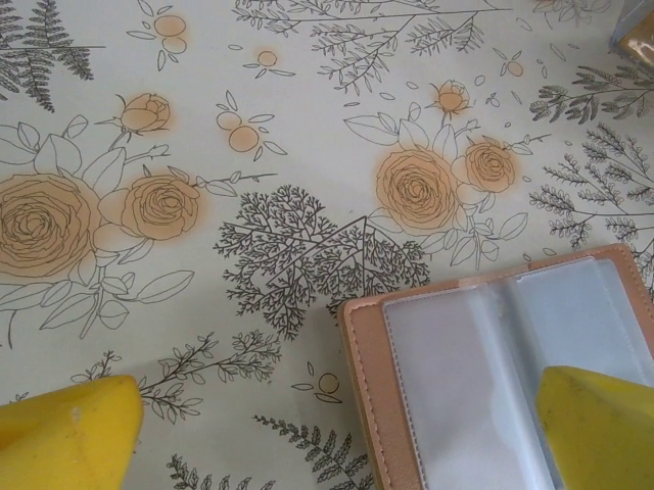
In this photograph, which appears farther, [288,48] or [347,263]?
[288,48]

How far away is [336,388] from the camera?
145 millimetres

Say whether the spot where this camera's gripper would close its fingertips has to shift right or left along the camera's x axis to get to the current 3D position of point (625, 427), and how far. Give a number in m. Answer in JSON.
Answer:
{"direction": "right", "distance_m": 0.048}

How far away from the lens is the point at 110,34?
0.535 feet

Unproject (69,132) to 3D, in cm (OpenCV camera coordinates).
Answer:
(-9.8, -4.3, 14.8)

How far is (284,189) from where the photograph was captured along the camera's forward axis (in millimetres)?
162

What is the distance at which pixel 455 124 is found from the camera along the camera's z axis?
0.629 ft

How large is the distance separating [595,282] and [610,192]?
0.191 feet

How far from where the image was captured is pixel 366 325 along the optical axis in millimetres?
139

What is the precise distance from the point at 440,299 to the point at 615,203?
0.123m

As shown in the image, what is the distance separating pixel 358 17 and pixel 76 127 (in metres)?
0.138

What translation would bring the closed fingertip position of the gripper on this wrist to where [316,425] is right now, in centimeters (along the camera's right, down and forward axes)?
(-0.7, 2.9, 4.7)

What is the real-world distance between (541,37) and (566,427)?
0.728ft

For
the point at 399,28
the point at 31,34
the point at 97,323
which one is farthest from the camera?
the point at 399,28

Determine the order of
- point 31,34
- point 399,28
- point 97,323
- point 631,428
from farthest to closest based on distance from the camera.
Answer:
point 399,28, point 31,34, point 97,323, point 631,428

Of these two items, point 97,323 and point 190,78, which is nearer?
point 97,323

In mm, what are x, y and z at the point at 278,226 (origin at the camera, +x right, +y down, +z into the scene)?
(-21, -8, 157)

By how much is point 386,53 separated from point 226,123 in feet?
0.289

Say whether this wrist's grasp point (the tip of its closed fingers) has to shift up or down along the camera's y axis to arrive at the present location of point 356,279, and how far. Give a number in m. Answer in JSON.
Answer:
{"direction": "up", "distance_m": 0.021}

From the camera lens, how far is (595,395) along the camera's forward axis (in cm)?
7.4

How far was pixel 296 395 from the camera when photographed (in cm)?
14.1

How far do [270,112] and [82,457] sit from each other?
13.8 centimetres

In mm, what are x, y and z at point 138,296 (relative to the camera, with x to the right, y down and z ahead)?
(-67, 18, 138)

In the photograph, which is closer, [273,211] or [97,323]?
[97,323]

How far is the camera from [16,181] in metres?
0.139

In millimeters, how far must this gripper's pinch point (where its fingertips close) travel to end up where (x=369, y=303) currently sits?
50

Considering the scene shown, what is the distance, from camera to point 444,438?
13.7cm
